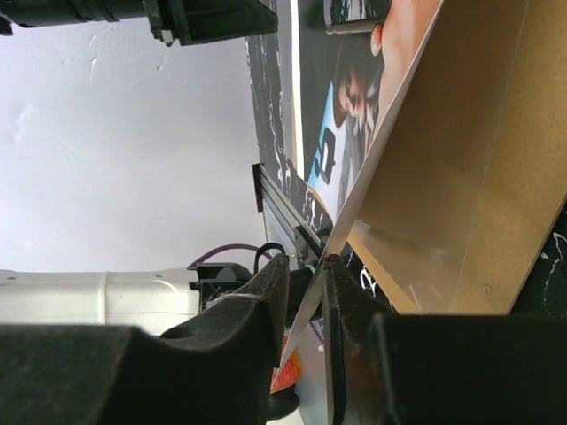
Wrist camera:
[request] can u tell if the brown backing board at pixel (448, 208) is left or right of gripper
(a) right
(b) left
[reply] a
[request] Teleop check — nudging the hand 70 mm forward, would it still be short of the brown backing board at pixel (448, 208)?
(a) Yes
(b) No
[reply] b
